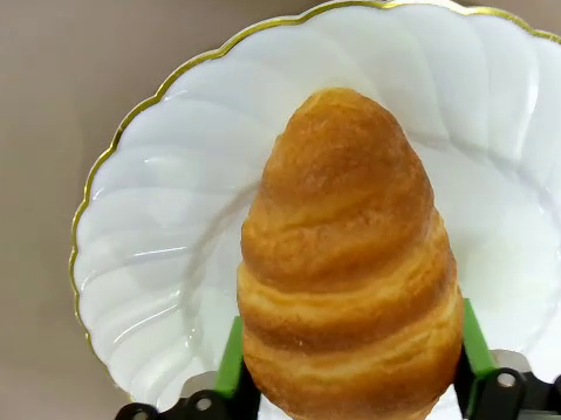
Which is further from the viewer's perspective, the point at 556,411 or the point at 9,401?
the point at 9,401

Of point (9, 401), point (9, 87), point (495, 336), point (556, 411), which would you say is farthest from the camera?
point (9, 401)

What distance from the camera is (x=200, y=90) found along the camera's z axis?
100mm

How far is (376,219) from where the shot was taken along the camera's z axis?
0.295 feet

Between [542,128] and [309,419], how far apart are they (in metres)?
0.11

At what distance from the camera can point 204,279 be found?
0.14 metres

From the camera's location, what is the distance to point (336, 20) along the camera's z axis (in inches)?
3.61

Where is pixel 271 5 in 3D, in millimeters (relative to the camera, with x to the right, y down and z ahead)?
(-3, -53, 102)

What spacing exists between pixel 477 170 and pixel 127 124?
3.89 inches

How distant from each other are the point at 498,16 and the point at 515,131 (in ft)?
0.11

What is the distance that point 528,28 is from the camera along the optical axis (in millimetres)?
90

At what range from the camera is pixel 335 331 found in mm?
96

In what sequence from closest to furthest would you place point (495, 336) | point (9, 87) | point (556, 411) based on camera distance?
point (556, 411) → point (9, 87) → point (495, 336)

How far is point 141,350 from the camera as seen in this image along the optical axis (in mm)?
156

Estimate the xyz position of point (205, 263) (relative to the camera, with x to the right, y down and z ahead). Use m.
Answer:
(-0.025, 0.017, 0.135)

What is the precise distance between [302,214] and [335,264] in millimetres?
13

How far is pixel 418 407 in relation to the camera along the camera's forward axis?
0.10m

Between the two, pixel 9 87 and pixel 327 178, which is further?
pixel 9 87

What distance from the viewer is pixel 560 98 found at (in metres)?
0.10

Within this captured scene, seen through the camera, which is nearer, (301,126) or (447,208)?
(301,126)

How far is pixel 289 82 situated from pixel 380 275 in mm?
51

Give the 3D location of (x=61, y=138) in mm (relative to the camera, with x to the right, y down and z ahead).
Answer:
(-71, -23, 123)

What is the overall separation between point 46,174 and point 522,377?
0.16 meters
